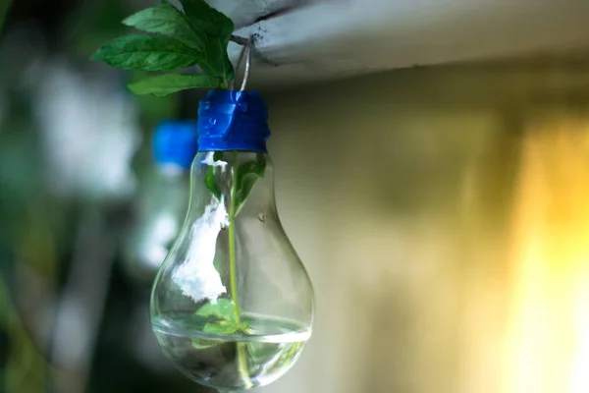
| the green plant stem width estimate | 0.3 cm |
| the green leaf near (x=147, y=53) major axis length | 3.8 cm |
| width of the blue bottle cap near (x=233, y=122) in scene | 2.5 cm |
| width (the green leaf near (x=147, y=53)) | 1.3 cm |
